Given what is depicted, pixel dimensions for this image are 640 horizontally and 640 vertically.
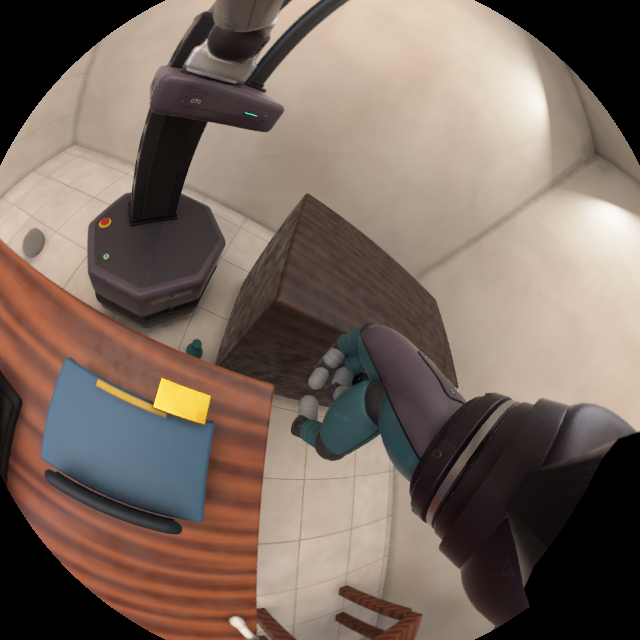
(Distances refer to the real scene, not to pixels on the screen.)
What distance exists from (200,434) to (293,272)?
310 mm

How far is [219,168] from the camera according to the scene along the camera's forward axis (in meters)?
0.906

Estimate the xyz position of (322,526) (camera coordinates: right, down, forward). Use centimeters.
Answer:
(1.1, 90.7, 63.0)

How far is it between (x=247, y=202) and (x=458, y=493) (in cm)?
139.2

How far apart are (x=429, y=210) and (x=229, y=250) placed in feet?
3.841

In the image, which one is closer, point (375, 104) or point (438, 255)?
point (375, 104)

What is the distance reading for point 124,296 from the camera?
41.7cm

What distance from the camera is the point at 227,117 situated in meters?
0.242

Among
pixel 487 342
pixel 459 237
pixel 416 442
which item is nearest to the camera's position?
pixel 416 442

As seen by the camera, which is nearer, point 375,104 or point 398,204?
point 375,104

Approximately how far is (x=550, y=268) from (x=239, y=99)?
145.4 centimetres

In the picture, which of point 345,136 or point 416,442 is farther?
point 345,136

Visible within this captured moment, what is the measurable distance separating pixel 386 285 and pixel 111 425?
0.699 m

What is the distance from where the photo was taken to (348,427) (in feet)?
0.304

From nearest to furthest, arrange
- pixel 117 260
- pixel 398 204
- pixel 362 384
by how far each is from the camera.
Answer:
pixel 362 384, pixel 117 260, pixel 398 204

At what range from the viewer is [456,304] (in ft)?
3.779

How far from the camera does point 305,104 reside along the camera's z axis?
25.11 inches

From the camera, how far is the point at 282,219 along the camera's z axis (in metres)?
1.208

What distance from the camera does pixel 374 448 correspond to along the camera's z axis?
3.333 ft

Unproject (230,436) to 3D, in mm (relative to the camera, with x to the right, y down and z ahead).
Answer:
(-142, 184, 284)

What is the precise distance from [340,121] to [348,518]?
1.905 metres

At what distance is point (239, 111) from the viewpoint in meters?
0.241

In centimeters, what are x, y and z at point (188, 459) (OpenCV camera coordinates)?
(-15.4, 16.3, 18.0)
